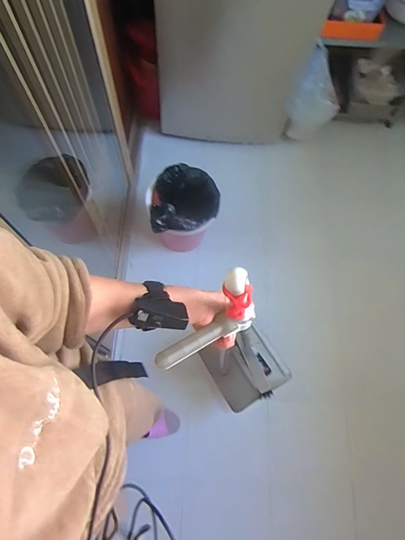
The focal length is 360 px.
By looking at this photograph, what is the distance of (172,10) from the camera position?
1.131m

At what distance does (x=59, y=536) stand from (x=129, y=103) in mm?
1576

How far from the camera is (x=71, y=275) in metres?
0.409

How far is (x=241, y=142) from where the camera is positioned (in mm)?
1646

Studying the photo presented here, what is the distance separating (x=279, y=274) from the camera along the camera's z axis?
1843mm

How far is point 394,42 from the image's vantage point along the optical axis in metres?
1.457

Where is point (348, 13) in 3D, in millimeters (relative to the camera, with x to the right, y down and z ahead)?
(527, -926, 1288)

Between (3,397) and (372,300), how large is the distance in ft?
6.074

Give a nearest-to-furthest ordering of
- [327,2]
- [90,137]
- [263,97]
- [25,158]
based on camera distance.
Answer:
1. [327,2]
2. [25,158]
3. [263,97]
4. [90,137]

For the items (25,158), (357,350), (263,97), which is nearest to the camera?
(25,158)

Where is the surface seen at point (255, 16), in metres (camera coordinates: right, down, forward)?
(0.167, -0.806, 1.135)

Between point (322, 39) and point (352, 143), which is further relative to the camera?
point (352, 143)

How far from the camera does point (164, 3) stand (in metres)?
1.114

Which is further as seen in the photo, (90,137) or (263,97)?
(90,137)

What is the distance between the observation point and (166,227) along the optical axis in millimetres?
1195

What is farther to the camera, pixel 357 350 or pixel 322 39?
pixel 357 350

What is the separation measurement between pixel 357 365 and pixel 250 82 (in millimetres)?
1405

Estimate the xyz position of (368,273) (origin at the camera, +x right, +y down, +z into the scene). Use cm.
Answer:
(83.0, 1.6, 178.7)

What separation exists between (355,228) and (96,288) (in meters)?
1.581

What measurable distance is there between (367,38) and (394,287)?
3.591ft

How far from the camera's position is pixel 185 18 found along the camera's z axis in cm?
115.4

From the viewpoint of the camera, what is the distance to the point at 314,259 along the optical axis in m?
1.817

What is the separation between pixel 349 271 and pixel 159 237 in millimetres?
988
